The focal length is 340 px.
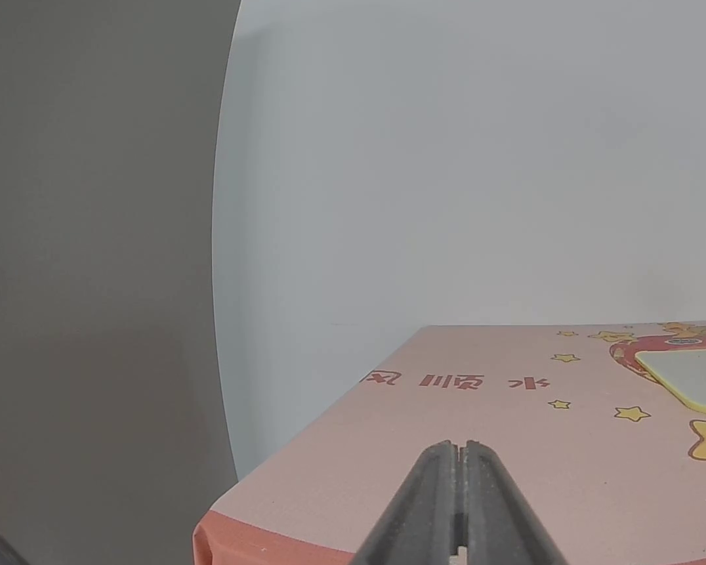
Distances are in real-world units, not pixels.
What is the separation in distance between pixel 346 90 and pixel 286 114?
14.3 centimetres

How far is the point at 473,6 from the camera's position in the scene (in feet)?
1.809

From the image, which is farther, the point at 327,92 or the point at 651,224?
the point at 327,92

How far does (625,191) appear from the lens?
18.99 inches

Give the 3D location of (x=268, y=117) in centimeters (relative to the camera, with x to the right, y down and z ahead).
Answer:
(-20.1, -36.1, 73.3)

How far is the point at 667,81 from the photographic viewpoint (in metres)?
0.418

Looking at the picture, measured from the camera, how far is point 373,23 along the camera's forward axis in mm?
635

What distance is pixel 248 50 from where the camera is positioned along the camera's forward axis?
75.5 centimetres

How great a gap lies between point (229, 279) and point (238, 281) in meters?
0.027

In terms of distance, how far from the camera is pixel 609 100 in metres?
0.474

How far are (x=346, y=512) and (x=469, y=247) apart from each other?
0.525 m

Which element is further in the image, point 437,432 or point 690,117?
point 690,117

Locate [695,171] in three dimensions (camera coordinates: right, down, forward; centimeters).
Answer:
(64.0, -22.0, 41.9)

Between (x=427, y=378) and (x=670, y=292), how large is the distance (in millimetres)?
523

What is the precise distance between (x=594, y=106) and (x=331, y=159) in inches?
21.08

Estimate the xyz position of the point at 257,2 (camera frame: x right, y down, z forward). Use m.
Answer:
(-0.291, -0.708, 0.747)

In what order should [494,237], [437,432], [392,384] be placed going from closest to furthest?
[437,432], [392,384], [494,237]

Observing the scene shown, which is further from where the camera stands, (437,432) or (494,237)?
(494,237)

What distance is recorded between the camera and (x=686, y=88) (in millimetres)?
402

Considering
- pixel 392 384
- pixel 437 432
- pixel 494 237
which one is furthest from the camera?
pixel 494 237

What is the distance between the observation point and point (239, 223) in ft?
2.535

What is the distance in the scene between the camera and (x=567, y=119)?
0.511 m

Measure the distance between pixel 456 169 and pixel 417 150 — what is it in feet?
0.281
